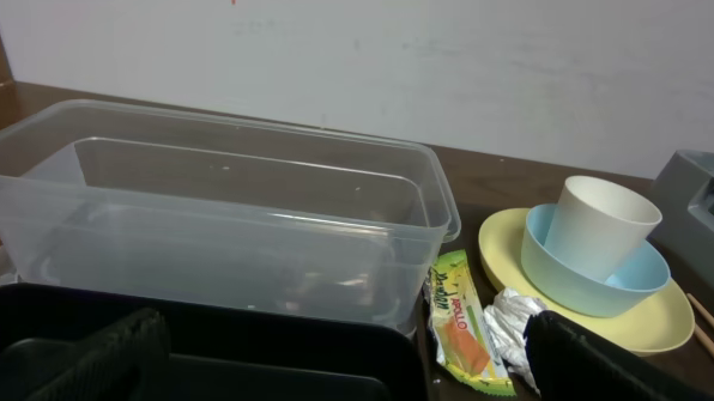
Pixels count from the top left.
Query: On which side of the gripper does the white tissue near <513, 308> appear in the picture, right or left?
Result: right
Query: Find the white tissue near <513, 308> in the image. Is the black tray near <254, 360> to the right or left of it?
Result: left
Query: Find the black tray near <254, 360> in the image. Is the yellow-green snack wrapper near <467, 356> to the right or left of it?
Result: right
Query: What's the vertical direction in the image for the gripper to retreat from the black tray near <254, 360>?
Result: up
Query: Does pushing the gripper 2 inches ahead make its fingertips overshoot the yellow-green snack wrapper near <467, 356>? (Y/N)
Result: N
